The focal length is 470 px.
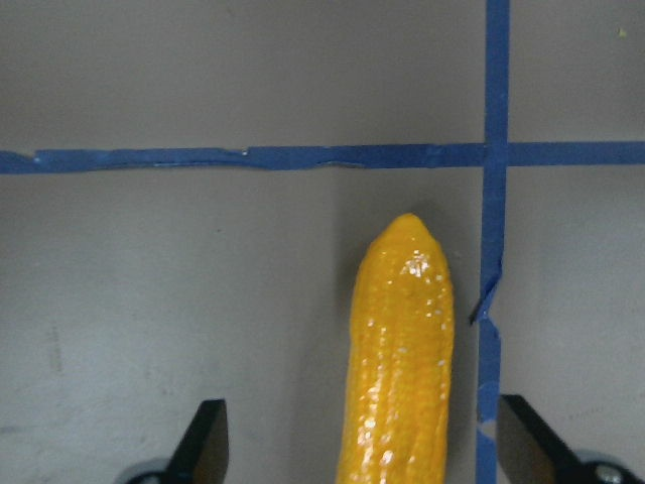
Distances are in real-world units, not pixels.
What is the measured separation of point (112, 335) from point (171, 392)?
0.04 metres

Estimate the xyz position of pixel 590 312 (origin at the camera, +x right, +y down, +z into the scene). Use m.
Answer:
(0.116, 0.032, 0.206)

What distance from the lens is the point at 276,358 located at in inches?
8.12

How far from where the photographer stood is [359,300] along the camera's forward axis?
0.587 ft

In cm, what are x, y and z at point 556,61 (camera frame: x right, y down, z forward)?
(9.4, -7.3, 19.1)

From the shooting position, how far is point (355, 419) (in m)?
0.18

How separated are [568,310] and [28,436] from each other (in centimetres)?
24.8

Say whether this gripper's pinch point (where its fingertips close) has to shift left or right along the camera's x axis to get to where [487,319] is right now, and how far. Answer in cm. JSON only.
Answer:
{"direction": "right", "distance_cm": 5.9}

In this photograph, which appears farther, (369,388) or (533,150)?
(533,150)

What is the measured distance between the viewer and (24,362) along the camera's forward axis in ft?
0.67

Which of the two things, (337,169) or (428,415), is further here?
(337,169)

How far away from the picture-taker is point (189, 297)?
0.663 feet

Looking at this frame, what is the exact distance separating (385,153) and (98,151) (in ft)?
0.39

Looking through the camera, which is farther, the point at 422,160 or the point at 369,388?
the point at 422,160

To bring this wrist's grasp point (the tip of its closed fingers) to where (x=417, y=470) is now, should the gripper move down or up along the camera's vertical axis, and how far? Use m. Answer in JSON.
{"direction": "down", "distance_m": 0.025}

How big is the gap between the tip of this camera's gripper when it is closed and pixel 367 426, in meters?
0.02

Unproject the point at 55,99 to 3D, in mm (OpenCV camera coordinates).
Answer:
(-112, -57, 190)

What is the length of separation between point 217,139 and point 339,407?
129mm

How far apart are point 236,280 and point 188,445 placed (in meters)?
0.09

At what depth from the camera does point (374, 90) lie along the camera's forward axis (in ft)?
0.63

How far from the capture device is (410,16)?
188 millimetres

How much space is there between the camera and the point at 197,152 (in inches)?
7.59

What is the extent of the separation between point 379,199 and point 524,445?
10.7cm

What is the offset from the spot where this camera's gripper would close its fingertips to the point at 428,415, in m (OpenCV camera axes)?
(0.026, 0.005, 0.012)

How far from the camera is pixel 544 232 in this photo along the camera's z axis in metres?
0.20
